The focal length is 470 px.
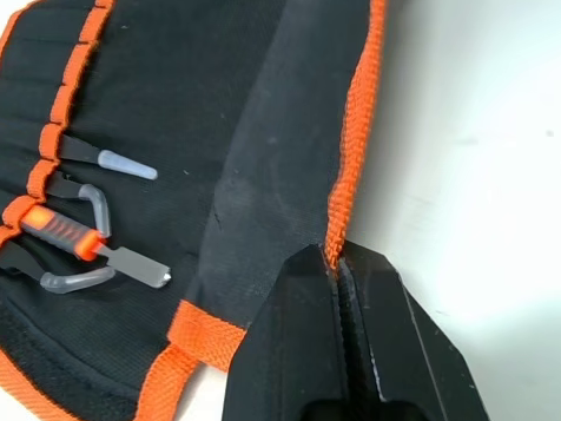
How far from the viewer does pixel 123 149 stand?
15.2 cm

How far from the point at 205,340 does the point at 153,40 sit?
108 mm

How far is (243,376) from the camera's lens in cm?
6.3

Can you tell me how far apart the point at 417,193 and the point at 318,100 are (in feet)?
0.107

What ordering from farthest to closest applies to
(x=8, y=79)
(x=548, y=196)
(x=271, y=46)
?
(x=8, y=79) > (x=271, y=46) > (x=548, y=196)

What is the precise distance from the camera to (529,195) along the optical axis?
10.0 cm

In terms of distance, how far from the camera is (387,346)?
0.064 meters

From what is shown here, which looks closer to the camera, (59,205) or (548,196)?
(548,196)

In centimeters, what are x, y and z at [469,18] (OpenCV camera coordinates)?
(4.8, -4.9, 11.7)

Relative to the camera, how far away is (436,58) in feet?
0.389

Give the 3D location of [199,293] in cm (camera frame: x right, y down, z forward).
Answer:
(-1.9, 2.0, 11.1)

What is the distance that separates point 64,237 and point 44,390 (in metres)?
0.045

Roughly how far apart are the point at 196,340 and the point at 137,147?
70mm

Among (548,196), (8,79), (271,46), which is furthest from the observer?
(8,79)

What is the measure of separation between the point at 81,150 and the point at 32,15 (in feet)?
0.282

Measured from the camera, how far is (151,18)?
0.166m

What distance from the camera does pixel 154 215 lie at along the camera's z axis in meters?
0.137

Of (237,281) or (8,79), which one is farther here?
(8,79)

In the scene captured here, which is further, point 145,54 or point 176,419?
point 145,54

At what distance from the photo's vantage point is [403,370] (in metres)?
0.061

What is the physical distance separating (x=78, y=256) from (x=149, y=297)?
0.100 feet

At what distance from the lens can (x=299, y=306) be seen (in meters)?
0.070

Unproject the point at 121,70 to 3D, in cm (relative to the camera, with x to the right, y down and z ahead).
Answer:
(-5.6, -5.0, 16.5)
